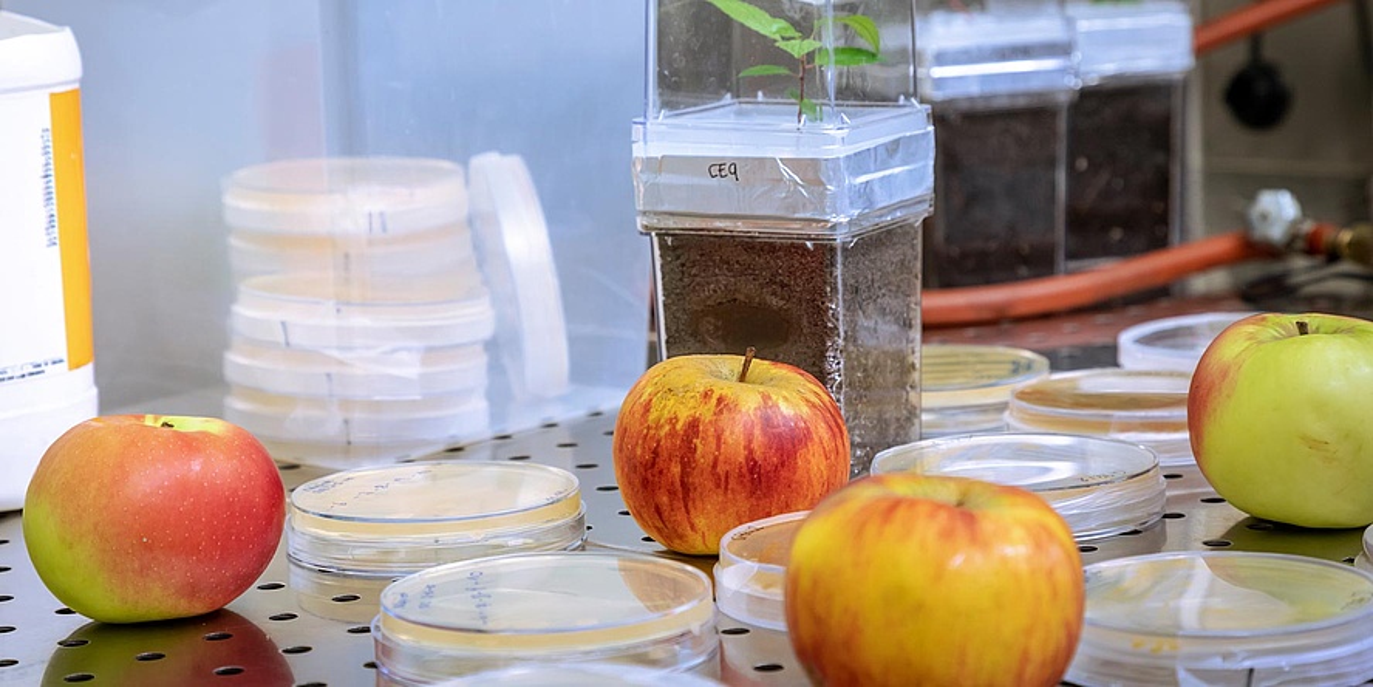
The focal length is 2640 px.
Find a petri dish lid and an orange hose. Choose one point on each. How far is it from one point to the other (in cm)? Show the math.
Petri dish lid: at (546, 613), depth ≈ 73.3 cm
Orange hose: at (1084, 283), depth ≈ 125.9 cm
Difference across the image ≈ 25.1 cm
Depth difference = 125.9 - 73.3 = 52.6 cm
Distance = √(difference across the image² + depth difference²) = √(25.1² + 52.6²) = 58.3 cm
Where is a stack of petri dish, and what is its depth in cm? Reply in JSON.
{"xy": [356, 310], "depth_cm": 95.5}
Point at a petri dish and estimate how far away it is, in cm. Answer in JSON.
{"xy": [432, 514], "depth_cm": 83.2}
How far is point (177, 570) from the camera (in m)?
0.762
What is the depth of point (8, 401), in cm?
89.4
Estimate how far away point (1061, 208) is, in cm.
130.2
